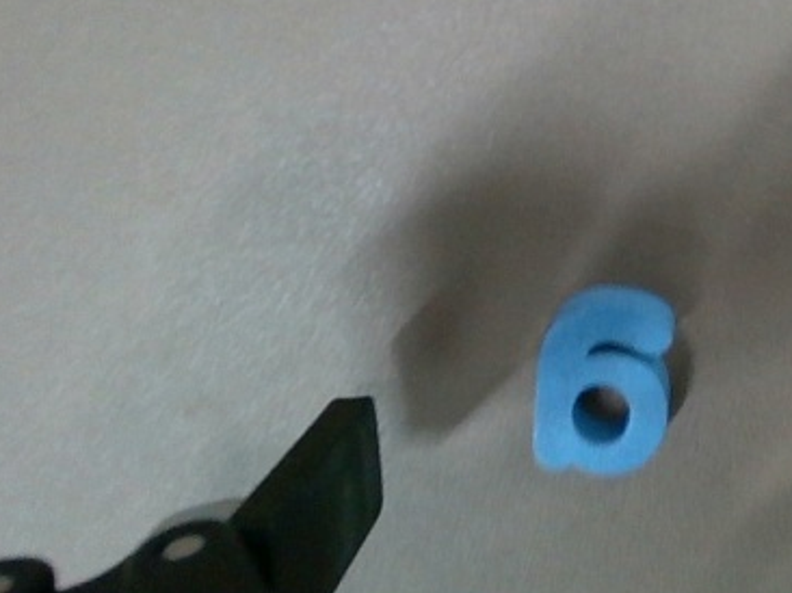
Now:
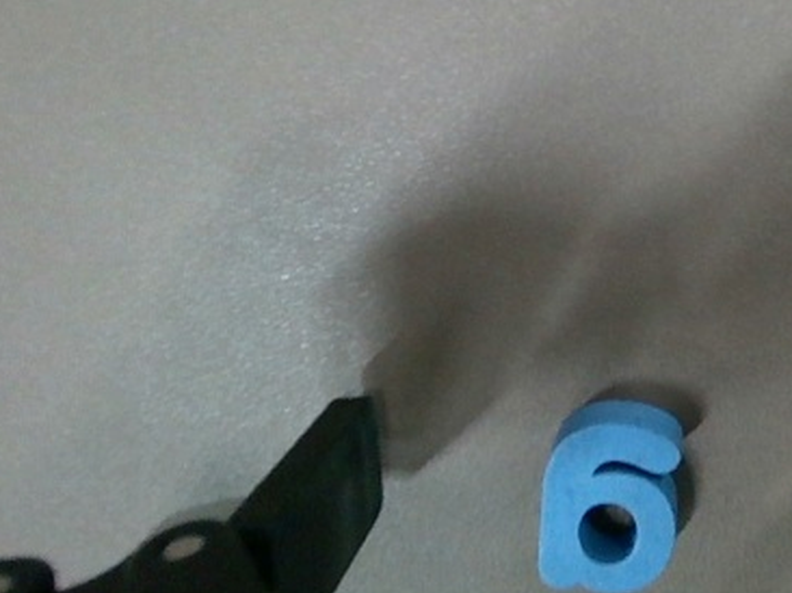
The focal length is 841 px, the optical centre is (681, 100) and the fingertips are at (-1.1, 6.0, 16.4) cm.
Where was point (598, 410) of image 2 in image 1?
[593, 293]
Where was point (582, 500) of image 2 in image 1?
[576, 383]
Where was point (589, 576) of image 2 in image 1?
[582, 457]
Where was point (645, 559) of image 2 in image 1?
[638, 440]
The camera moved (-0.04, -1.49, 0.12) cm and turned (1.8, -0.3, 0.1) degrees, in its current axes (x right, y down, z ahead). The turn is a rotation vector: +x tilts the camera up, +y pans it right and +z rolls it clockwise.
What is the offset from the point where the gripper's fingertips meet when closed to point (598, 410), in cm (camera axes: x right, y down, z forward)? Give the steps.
Match in image 1: (593, 293)
Lens distortion: small
Without the rotation = (593, 293) rotated by (-1.8, 0.3, -0.1) degrees = (597, 321)
Parallax in y = 321 - 410 = -89 px
Pixels from centre = 321 - 100 = 221 px
Depth = (focal length × move down - pixels from centre × move ahead) / parallax = (841 × (-1.49) - 221 × 0.12) / (-89) = (-1253.09 - 26.52) / (-89) = -1279.61 / (-89) = 14.4 cm
Right of the camera = (x - centre x) × depth / focal length = (598 - 681) × 14.4 / 841 = -1.4 cm
Down from the camera = (y - centre y) × depth / focal length = (410 - 100) × 14.4 / 841 = 5.3 cm
Offset = (right, down, depth) - fingertips = (-1.4, 5.3, 14.4) - (-1.1, 6.0, 16.4) = (-0.3, -0.7, -2.0) cm
Would closing now pinch that exact spot? yes
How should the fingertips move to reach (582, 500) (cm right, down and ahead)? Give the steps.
Match in image 1: (576, 383)
Lens distortion: small
Without the rotation = (576, 383) rotated by (-1.8, 0.3, -0.1) degrees = (580, 413)
Parallax in y = 413 - 500 = -87 px
Pixels from centre = 413 - 100 = 313 px
Depth = (focal length × move down - pixels from centre × move ahead) / parallax = (841 × (-1.49) - 313 × 0.12) / (-87) = (-1253.09 - 37.56) / (-87) = -1290.65 / (-87) = 14.8 cm
Right of the camera = (x - centre x) × depth / focal length = (582 - 681) × 14.8 / 841 = -1.7 cm
Down from the camera = (y - centre y) × depth / focal length = (500 - 100) × 14.8 / 841 = 7.0 cm
Offset = (right, down, depth) - fingertips = (-1.7, 7.0, 14.8) - (-1.1, 6.0, 16.4) = (-0.6, 1.0, -1.6) cm
Would closing now pinch that exact spot? yes
